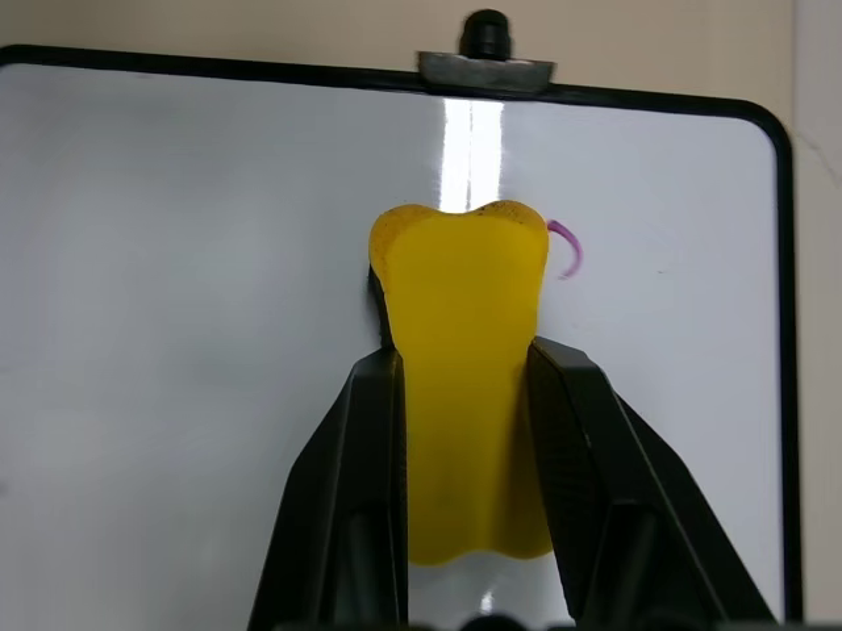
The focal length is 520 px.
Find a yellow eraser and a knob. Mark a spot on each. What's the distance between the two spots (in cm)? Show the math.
Yellow eraser: at (461, 356), depth: about 9.5 cm
Knob: at (484, 33), depth: about 12.0 cm
Difference in the image plane: about 7.4 cm
Depth difference = 12.0 - 9.5 = 2.5 cm
Total distance = sqrt(difference in the image plane^2 + depth difference^2) = sqrt(7.4^2 + 2.5^2) = 7.8 cm
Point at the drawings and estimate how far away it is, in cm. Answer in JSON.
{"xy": [578, 251], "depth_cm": 12.3}
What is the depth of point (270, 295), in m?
0.12
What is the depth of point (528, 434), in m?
0.10
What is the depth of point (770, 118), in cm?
12.8
